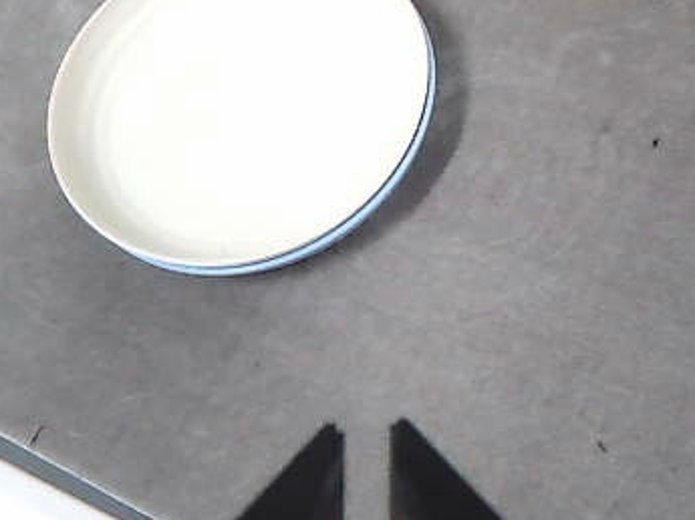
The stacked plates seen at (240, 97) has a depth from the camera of 0.488 meters.
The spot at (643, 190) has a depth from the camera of 0.418 meters.
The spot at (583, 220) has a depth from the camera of 0.420 meters.
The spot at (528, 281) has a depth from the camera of 0.414 meters.
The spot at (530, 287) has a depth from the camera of 0.413 meters.
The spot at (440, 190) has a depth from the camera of 0.446 meters.
